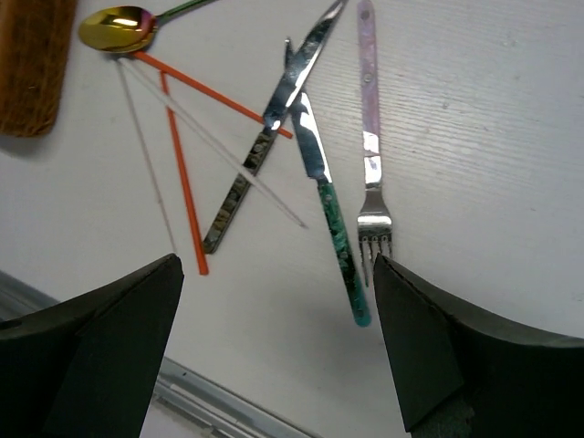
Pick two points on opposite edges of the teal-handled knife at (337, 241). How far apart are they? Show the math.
Actual span ≈ 18.9 cm
Edge pixels: (296, 97), (362, 326)
Span in the image = √((362 − 296)² + (326 − 97)²) = 238 px
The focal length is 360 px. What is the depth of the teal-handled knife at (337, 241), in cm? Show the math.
Depth = focal length × actual span / span in the image = 360 × 18.9 / 238 = 28.6 cm
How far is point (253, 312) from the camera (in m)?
0.31
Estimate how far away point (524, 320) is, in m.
0.25
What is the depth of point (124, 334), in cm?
9.9
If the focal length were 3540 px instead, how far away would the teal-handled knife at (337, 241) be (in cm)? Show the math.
Depth = focal length × actual span / span in the image = 3540 × 18.9 / 238 = 281.1 cm
